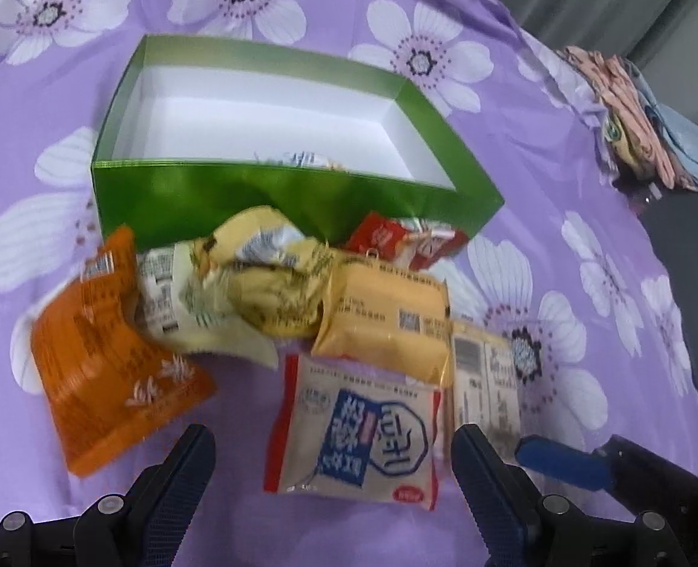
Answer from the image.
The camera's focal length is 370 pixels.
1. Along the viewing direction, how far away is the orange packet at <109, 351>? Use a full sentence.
The orange packet at <109, 351> is at a depth of 12 cm.
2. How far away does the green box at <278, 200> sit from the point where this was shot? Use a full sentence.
The z-distance from the camera to the green box at <278, 200> is 20 cm.
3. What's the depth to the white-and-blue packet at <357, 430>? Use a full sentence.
The depth of the white-and-blue packet at <357, 430> is 17 cm.
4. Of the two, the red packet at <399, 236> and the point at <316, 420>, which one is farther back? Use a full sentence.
Between the red packet at <399, 236> and the point at <316, 420>, the object deeper in the scene is the red packet at <399, 236>.
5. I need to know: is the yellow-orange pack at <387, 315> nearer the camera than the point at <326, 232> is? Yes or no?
yes
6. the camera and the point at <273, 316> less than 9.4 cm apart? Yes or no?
no
